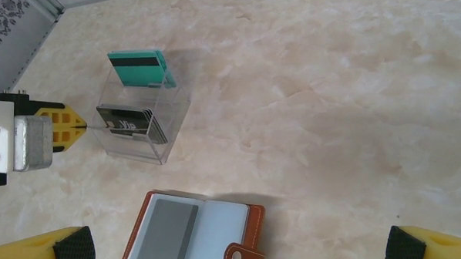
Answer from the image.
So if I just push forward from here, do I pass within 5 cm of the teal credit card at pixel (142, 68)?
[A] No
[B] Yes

[A] No

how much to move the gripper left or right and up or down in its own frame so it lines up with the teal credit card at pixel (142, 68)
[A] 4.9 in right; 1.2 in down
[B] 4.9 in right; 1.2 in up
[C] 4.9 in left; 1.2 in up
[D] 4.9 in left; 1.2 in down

[D] 4.9 in left; 1.2 in down

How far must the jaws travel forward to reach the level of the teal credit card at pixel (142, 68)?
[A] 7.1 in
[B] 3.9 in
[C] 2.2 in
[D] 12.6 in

[D] 12.6 in

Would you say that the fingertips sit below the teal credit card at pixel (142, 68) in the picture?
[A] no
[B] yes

[B] yes

